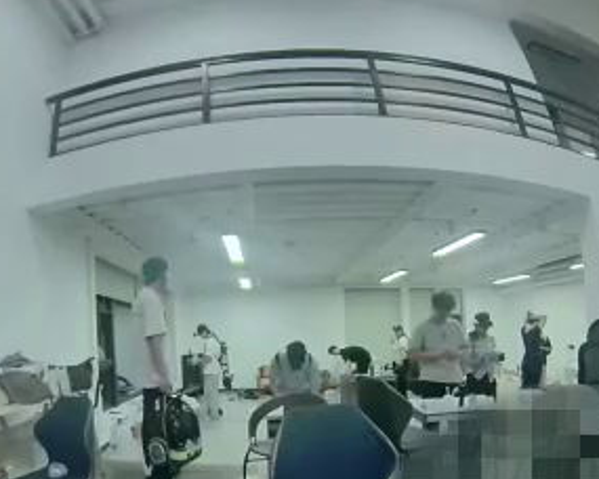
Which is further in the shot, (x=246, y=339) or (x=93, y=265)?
(x=246, y=339)

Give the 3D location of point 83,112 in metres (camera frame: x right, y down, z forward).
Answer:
(-2.213, -1.565, 3.092)

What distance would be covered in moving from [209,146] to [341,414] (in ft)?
8.176

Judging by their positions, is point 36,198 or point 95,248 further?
point 95,248

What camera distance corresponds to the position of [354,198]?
13.770 feet

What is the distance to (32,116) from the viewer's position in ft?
9.248

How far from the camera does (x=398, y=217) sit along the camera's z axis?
4690 mm

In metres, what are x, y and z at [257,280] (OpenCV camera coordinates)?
(-0.753, 0.728, 5.847)

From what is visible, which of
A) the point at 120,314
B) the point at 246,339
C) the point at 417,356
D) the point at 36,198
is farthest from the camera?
the point at 246,339

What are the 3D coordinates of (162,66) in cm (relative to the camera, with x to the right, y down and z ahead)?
(-131.8, -194.0, 326.0)

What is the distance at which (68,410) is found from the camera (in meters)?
1.266

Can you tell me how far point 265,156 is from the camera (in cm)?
286.8

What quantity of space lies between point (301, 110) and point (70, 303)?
10.867 feet

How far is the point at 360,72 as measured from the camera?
3535mm

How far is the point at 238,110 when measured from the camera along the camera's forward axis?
3243 millimetres

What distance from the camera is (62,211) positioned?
118.12 inches

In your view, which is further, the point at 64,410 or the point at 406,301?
the point at 406,301

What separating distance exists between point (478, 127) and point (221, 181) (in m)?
2.749

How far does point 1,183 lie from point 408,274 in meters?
6.653

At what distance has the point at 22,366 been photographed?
5.058ft

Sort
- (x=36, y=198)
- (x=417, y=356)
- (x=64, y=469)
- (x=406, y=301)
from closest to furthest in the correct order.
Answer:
(x=64, y=469)
(x=36, y=198)
(x=417, y=356)
(x=406, y=301)

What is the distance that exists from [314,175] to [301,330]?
351.9cm

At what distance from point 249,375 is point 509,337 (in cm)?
577.0
